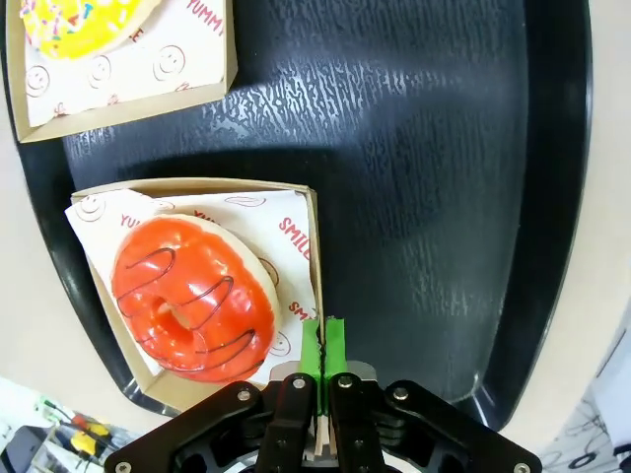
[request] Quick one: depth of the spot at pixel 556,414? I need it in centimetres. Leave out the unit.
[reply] 22.2
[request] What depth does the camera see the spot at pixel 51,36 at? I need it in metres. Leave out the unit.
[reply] 0.105
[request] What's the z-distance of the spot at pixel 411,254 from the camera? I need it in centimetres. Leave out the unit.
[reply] 17.0
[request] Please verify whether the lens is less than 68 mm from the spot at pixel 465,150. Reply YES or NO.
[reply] NO
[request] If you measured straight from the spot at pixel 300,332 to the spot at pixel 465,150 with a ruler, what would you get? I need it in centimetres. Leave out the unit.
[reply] 11.1
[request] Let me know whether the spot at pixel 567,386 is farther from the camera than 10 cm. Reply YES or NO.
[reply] YES
